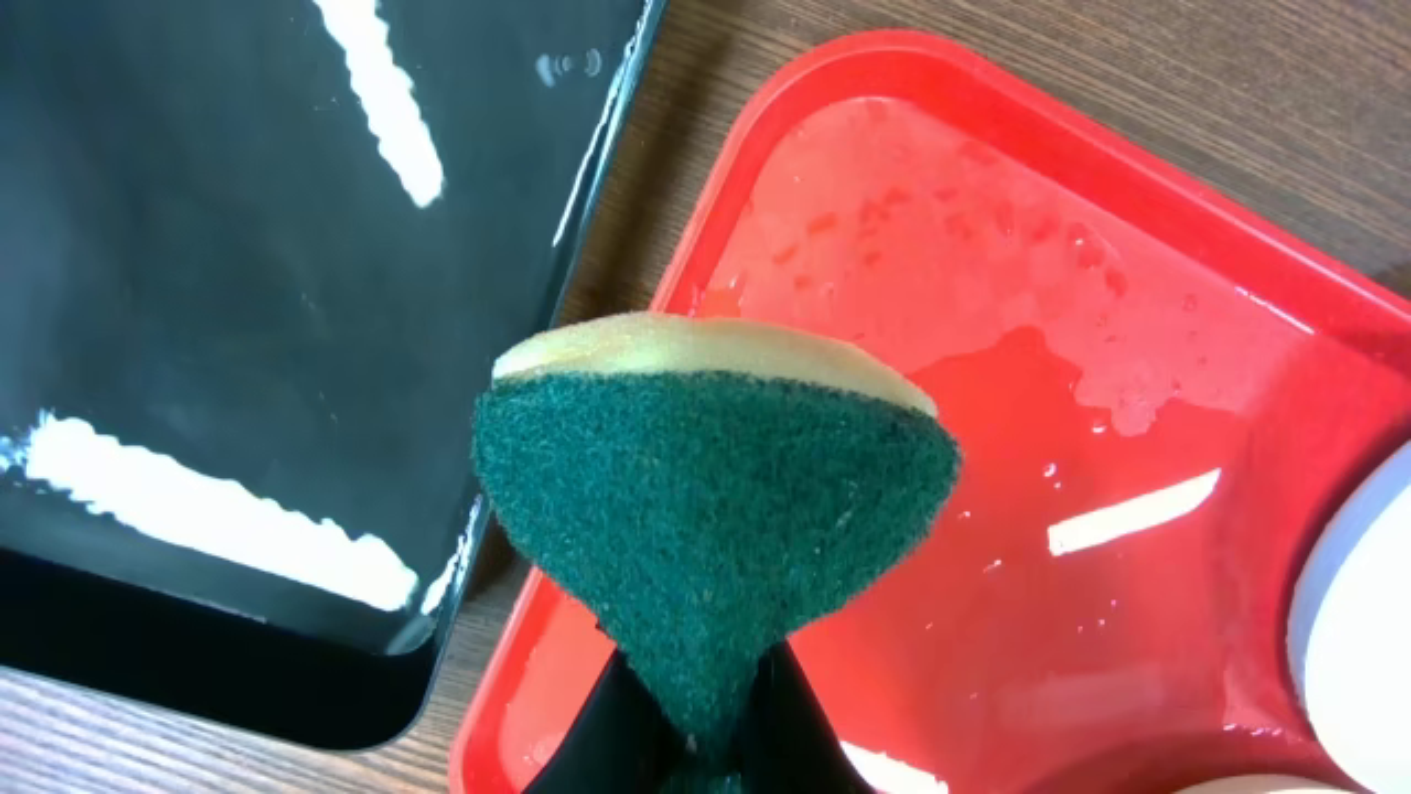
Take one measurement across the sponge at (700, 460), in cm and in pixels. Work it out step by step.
True span: about 3.7 cm
Endpoints: (582, 599), (806, 338)
Apparent span = sqrt((806 - 582)^2 + (599 - 338)^2) = 344 px
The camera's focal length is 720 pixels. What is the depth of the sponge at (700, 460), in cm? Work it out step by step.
Distance = focal length * true span / apparent span = 720 * 3.7 / 344 = 7.7 cm
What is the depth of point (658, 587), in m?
0.07
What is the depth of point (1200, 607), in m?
0.25
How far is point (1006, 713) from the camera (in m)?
0.26
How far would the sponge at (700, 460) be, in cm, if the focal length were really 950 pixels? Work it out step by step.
Distance = focal length * true span / apparent span = 950 * 3.7 / 344 = 10.2 cm
